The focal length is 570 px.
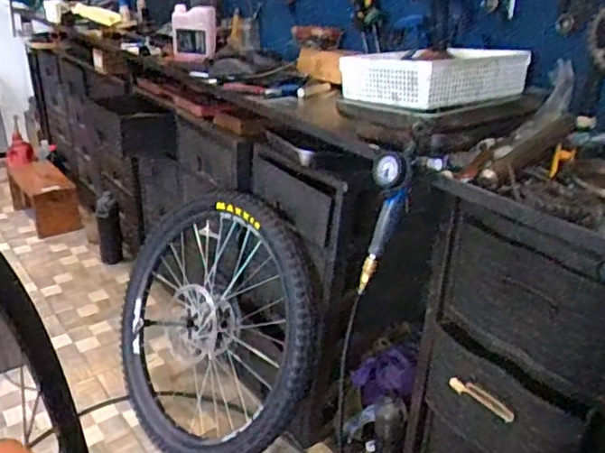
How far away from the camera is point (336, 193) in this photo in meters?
1.247

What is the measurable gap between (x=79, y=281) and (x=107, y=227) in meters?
0.244

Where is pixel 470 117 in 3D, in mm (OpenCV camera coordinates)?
(319, -207, 1088)

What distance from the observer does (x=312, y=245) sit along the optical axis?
53.97 inches

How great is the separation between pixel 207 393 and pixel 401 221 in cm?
72.3

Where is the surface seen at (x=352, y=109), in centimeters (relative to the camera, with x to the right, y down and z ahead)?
(10.4, -24.2, 118.3)

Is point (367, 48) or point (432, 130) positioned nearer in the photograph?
point (432, 130)

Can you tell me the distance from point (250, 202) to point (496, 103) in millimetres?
647

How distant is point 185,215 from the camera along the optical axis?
1.602 meters

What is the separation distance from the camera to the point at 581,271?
0.817 metres

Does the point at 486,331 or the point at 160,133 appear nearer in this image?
the point at 486,331

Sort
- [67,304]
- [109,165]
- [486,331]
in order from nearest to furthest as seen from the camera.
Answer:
[486,331]
[67,304]
[109,165]

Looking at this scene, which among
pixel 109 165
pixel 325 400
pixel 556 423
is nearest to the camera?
pixel 556 423

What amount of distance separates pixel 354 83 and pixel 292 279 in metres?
0.465

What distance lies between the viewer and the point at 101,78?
7.117ft

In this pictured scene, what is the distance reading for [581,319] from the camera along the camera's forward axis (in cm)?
83.8

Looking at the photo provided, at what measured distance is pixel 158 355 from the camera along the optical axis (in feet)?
6.001

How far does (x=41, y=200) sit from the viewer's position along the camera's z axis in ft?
8.216

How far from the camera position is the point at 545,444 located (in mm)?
889

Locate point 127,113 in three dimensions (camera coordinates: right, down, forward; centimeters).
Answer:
(-64.2, -41.7, 210.2)

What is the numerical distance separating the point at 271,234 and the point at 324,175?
0.202 meters

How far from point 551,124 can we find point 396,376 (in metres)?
0.649

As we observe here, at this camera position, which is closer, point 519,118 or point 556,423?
point 556,423
